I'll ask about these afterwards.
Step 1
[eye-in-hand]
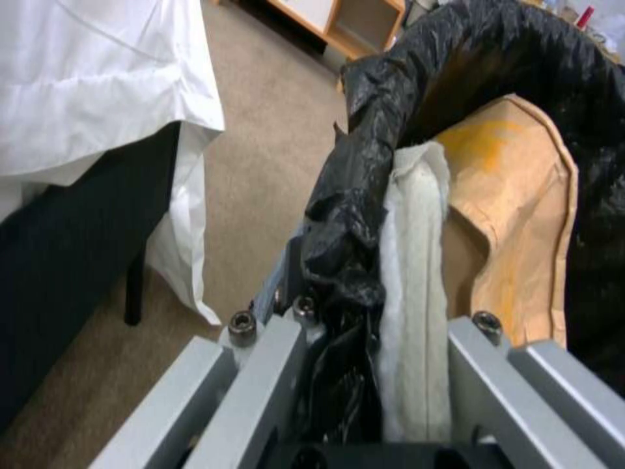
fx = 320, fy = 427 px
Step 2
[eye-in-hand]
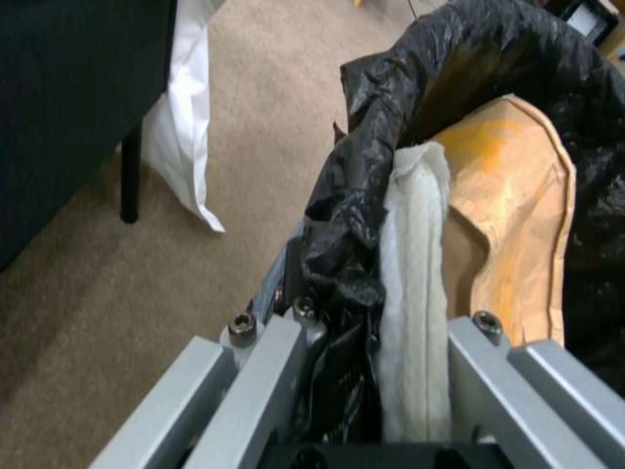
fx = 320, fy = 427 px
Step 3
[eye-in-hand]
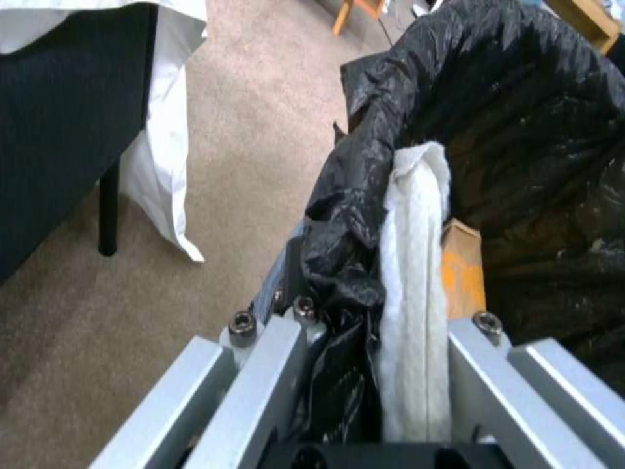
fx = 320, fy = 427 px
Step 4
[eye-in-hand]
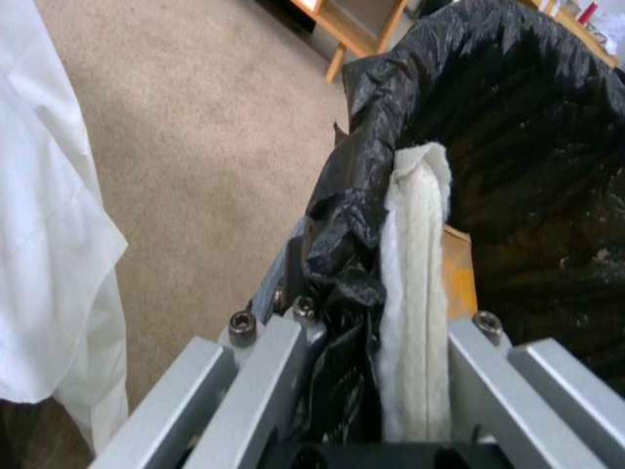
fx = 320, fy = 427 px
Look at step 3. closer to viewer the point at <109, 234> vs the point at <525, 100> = point at <525, 100>
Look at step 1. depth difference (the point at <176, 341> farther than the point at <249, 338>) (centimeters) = 47.3
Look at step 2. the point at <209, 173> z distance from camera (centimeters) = 63.0
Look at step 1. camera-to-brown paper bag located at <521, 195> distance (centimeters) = 12.2
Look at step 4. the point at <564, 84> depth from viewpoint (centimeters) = 15.0
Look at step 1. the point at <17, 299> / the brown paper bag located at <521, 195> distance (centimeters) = 32.9
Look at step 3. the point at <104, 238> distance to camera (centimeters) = 49.1
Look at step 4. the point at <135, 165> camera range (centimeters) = 65.9
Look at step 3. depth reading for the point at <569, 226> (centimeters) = 18.7
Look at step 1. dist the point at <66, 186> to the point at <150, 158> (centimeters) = 11.3
